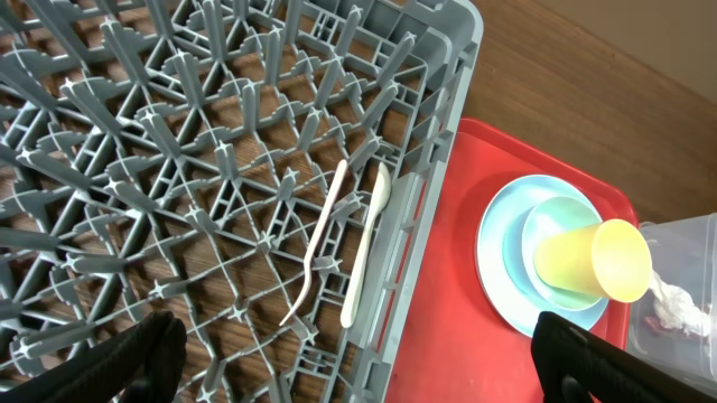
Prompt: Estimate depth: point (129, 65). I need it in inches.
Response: Point (129, 65) sits about 11.6 inches away.

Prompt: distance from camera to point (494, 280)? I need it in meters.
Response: Depth: 0.388 meters.

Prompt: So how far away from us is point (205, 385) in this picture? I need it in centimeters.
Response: Around 28.7 centimeters.

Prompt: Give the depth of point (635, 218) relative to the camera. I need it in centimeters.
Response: Close to 46.0 centimeters.

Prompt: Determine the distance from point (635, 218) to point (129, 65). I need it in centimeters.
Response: It comes to 58.2 centimeters.

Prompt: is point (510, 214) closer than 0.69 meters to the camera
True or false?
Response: true

